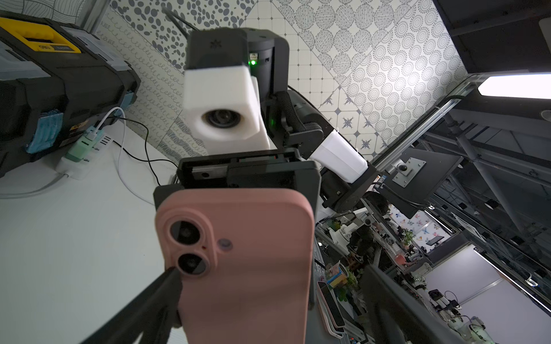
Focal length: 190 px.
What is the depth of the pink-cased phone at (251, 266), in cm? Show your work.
True span ~ 7.0 cm
Endpoints: (165, 266), (311, 266)
Apparent span = 311 - 165 = 146 px
Depth = focal length * true span / apparent span = 190 * 7.0 / 146 = 9.1 cm
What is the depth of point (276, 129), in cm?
24.5
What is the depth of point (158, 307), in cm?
7.7
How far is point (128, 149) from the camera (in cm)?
60.4
